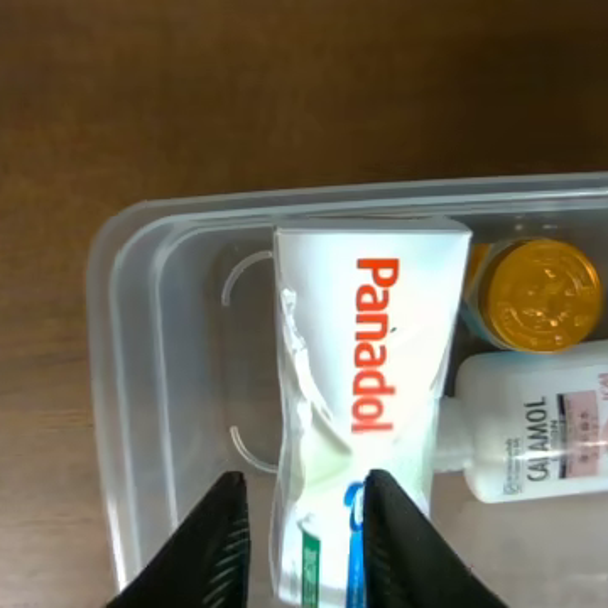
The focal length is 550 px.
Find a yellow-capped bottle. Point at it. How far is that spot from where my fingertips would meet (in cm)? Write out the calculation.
Where the fingertips would meet: at (306, 499), depth ≈ 9.5 cm
Yellow-capped bottle: at (537, 291), depth ≈ 19.1 cm
Ahead = object depth - fingertip depth = 19.1 - 9.5 = 9.6 cm
Right of the fingertips ≈ 8.0 cm
Down from the fingertips ≈ -3.9 cm
Distance = sqrt(ahead^2 + right^2 + down^2) = sqrt(9.6^2 + 8.0^2 + (-3.9)^2) = 13.1 cm
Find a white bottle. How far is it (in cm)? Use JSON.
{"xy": [598, 421], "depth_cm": 21.5}
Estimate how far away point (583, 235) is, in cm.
24.2
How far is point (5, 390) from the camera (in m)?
0.252
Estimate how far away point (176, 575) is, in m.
0.061
